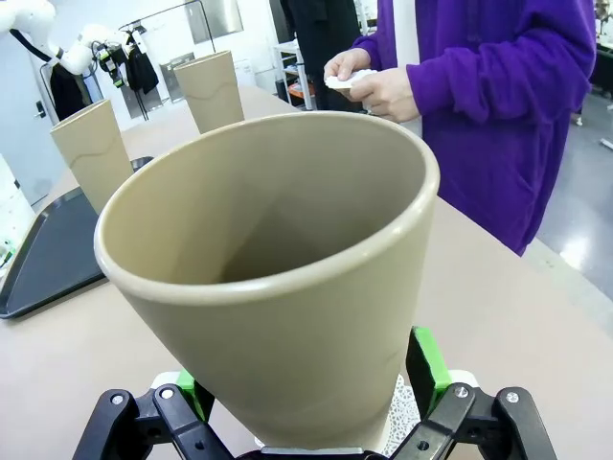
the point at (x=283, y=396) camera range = 77 millimetres
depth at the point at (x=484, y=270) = 245 millimetres
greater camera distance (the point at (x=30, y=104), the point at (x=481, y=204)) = the point at (x=30, y=104)
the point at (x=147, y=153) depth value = 635 millimetres
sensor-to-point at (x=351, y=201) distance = 114 millimetres
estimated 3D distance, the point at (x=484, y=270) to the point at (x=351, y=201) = 183 millimetres
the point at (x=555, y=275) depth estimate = 1240 millimetres
